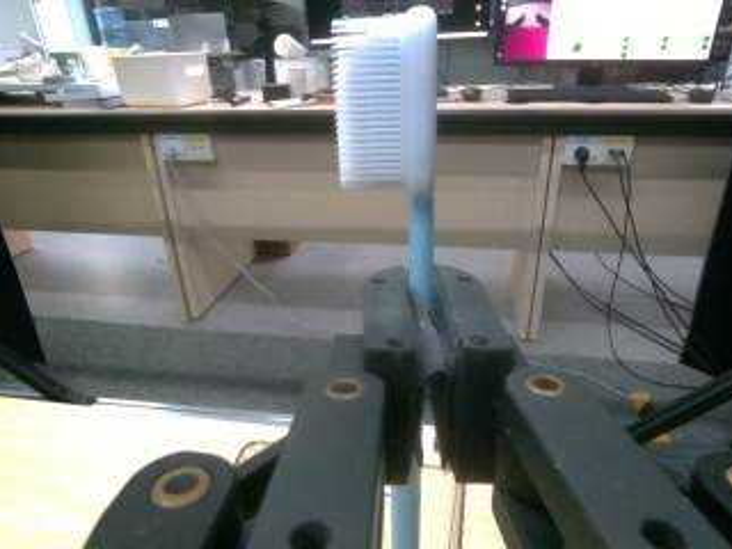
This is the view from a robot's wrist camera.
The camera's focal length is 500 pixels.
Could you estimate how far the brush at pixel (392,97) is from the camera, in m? Its depth is about 0.087 m.
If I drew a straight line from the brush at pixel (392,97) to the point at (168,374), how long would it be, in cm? ~165.6 cm
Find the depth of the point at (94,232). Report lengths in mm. 1789 mm or so.
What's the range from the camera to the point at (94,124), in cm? The camera is 104.9 cm from the point at (94,124).
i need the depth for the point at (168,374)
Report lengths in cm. Maybe 157.9 cm.
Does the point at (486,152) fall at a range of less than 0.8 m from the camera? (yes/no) no
